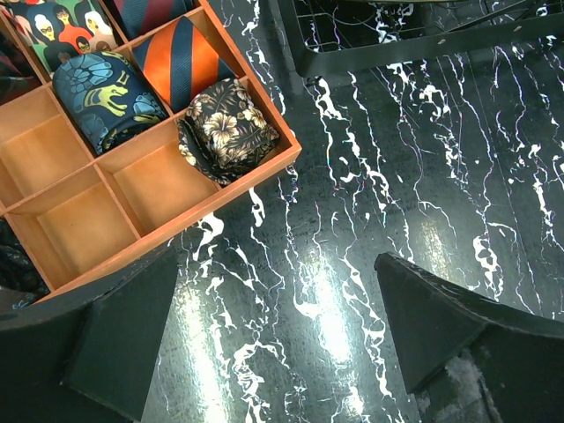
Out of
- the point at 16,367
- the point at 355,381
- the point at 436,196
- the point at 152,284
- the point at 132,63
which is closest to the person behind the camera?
the point at 16,367

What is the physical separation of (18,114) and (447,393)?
1.314 ft

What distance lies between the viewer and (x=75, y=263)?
1.106 feet

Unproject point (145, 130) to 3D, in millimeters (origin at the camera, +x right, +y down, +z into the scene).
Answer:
(-132, -81, 330)

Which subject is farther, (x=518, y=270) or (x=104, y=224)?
(x=518, y=270)

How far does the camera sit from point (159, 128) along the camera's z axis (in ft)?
1.058

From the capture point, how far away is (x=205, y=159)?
32.4 centimetres

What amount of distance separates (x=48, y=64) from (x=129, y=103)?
0.084m

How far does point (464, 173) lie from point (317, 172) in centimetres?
17.9

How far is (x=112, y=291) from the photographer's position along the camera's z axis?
0.098 m

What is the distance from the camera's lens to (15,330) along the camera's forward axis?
0.063 metres

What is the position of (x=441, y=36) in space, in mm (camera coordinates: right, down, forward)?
(164, -184, 351)

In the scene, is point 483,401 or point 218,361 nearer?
point 483,401

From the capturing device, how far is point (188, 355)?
346mm

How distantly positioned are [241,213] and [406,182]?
0.192 metres

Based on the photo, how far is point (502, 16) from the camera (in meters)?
0.435

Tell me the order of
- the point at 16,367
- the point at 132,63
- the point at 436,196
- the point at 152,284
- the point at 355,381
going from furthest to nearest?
the point at 436,196 → the point at 355,381 → the point at 132,63 → the point at 152,284 → the point at 16,367

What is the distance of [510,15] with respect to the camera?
17.13 inches

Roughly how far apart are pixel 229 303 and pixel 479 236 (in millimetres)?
297

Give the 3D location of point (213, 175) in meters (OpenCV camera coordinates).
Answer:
(-0.062, -0.035, 0.307)

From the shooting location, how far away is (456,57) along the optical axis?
0.423 m

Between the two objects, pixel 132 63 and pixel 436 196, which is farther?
pixel 436 196

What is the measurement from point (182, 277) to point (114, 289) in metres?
0.263
